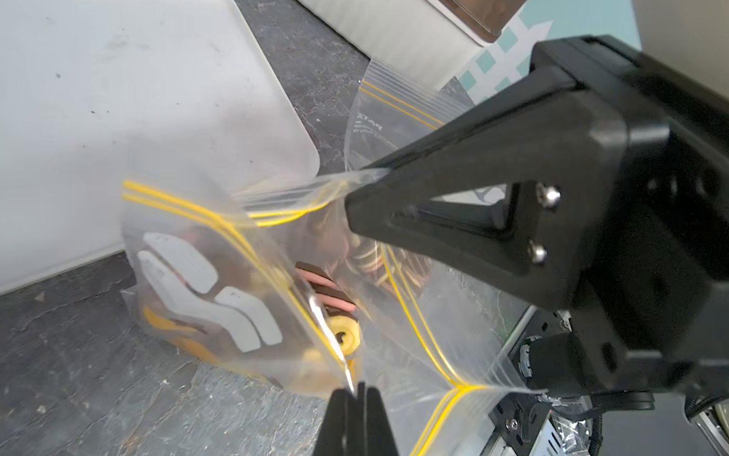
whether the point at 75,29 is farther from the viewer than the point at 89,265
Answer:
yes
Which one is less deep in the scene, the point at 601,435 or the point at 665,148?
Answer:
the point at 665,148
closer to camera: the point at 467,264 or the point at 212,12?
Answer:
the point at 467,264
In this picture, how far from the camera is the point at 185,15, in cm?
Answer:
38.9 cm
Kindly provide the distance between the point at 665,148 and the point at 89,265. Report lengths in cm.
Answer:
33.0 cm
